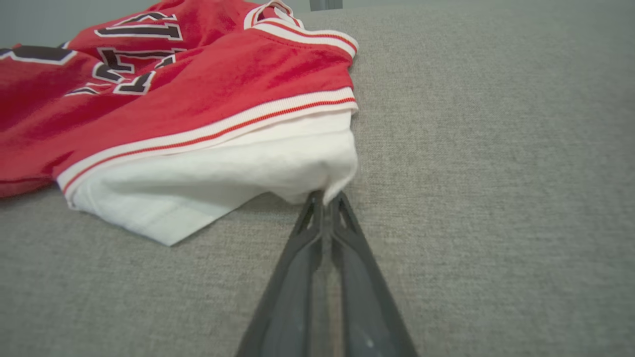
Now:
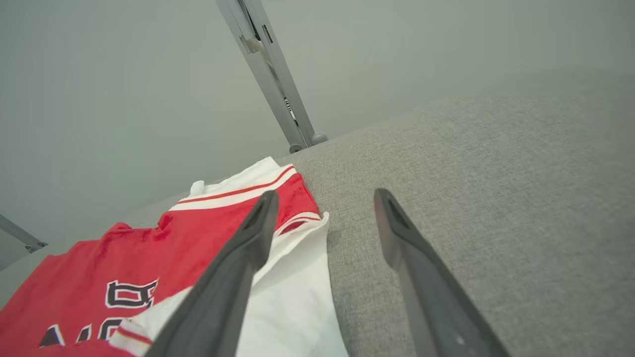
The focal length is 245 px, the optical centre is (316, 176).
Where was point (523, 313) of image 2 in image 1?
[545, 122]
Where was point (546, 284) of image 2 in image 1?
[569, 111]
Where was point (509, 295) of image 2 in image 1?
[536, 111]
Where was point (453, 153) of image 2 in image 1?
[506, 25]
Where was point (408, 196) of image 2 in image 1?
[456, 42]
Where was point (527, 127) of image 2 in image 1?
[580, 25]
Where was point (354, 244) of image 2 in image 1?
[397, 63]
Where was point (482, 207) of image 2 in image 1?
[526, 60]
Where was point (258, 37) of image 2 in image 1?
out of view
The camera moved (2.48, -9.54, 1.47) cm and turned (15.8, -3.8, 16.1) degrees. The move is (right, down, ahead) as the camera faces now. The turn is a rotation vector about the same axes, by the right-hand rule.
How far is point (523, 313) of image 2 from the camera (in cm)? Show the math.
Match in image 1: (545, 122)
Lens distortion: too large to triangulate
Depth by eye ≈ 11.4 cm
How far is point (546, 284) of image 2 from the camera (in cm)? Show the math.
Match in image 1: (569, 111)
Lens distortion: too large to triangulate
Depth by eye ≈ 11.9 cm
